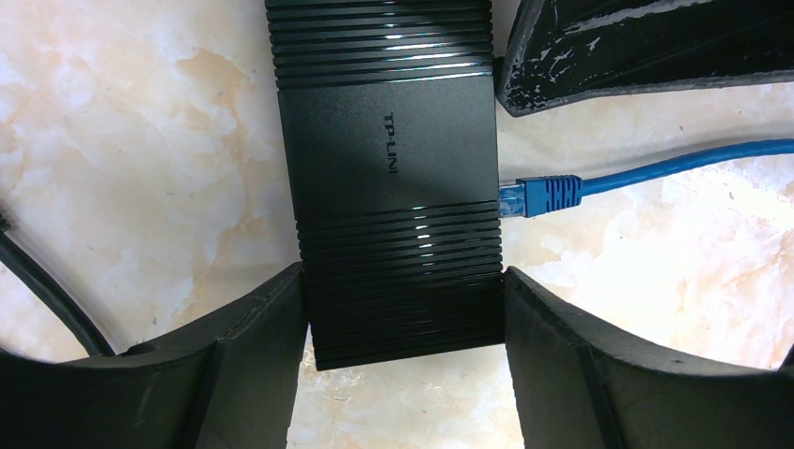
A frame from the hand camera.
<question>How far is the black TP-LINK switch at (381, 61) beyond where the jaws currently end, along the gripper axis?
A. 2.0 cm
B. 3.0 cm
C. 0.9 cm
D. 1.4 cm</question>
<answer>B</answer>
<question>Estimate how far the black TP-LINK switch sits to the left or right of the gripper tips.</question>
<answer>Left 0.7 cm</answer>
